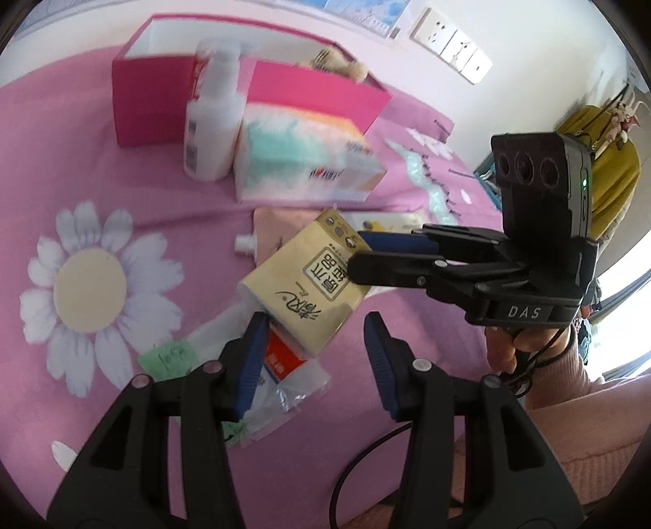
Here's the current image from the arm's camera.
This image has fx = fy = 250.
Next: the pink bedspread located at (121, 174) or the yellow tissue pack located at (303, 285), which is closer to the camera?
yellow tissue pack
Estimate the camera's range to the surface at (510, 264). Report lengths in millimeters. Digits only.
109
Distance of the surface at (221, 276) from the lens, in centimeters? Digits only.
16
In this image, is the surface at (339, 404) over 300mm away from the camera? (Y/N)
N.
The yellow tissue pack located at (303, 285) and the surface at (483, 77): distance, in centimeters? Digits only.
70
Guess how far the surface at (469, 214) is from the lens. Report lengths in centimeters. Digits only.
37
